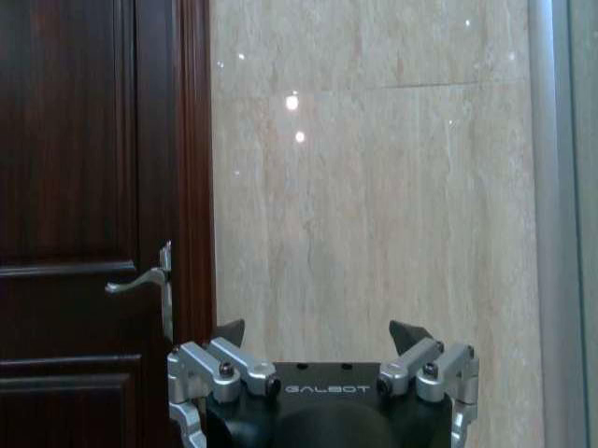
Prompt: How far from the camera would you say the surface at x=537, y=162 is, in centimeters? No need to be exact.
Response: 45 cm.

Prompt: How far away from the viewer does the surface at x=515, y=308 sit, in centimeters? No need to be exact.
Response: 46 cm.

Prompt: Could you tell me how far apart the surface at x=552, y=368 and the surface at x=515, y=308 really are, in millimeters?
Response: 74 mm.

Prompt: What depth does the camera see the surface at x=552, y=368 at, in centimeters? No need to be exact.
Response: 43 cm.

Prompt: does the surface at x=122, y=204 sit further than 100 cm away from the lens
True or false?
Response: False.

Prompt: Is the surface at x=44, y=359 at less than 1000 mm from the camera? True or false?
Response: True.

